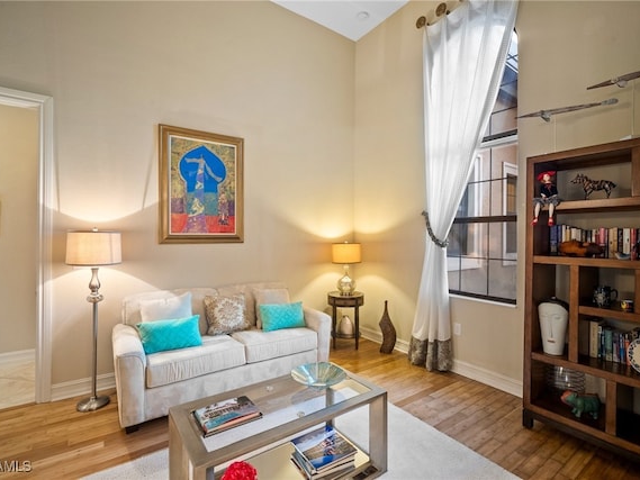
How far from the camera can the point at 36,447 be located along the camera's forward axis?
6.88ft

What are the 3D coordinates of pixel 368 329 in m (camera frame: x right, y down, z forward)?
(0.64, 1.20, 4.38)

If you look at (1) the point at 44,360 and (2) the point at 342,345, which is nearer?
(1) the point at 44,360

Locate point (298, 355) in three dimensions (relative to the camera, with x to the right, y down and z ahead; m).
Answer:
(-0.20, 1.09, 3.08)

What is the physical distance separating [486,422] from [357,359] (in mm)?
1464

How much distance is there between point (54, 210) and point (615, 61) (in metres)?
4.40

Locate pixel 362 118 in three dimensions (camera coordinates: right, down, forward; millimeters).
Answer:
(576, -1644, 4461)

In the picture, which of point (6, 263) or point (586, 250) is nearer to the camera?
point (586, 250)

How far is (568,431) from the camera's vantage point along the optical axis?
7.11 ft

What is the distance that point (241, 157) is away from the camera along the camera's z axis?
3595mm

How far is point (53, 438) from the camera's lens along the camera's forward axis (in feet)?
7.18

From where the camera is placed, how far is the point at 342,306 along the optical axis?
12.8ft

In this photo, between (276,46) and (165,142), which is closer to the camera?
(165,142)

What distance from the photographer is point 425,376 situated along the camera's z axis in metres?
3.25

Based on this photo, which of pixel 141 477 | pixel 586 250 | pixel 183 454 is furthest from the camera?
pixel 586 250

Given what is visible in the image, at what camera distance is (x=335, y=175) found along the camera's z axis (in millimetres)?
4415

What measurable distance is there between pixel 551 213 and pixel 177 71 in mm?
3483

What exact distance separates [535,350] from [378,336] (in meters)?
2.06

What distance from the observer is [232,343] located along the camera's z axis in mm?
2795

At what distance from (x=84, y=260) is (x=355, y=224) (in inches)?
123

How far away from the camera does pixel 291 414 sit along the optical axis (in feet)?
5.61

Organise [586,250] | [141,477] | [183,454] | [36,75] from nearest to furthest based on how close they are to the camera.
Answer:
[183,454] < [141,477] < [586,250] < [36,75]

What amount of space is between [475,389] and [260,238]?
261cm
